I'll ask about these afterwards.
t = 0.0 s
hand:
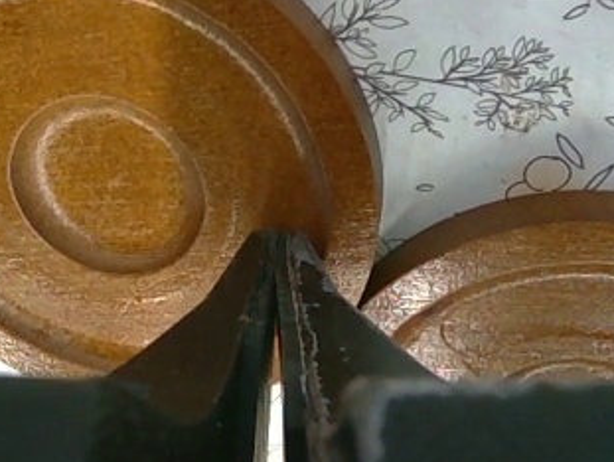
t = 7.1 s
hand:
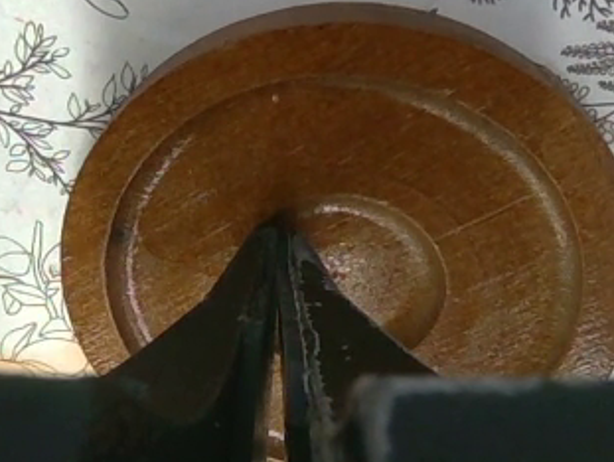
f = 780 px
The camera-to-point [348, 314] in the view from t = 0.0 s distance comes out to 100 millimetres.
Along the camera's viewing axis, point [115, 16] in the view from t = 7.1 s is 133 millimetres out.
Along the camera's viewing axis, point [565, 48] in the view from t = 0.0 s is 132 millimetres out.
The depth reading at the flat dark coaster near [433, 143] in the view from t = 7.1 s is 132 millimetres.
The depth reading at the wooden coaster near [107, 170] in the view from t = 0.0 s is 153 millimetres.
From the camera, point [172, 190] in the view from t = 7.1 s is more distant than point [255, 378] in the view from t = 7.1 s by 63 millimetres.
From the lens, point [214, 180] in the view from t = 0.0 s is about 148 millimetres away.
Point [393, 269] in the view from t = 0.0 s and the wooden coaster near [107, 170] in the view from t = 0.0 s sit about 60 millimetres from each other.
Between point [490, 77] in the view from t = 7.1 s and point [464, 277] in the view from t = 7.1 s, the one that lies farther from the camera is point [464, 277] in the view from t = 7.1 s.
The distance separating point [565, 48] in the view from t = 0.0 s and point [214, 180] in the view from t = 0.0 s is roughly 68 millimetres.
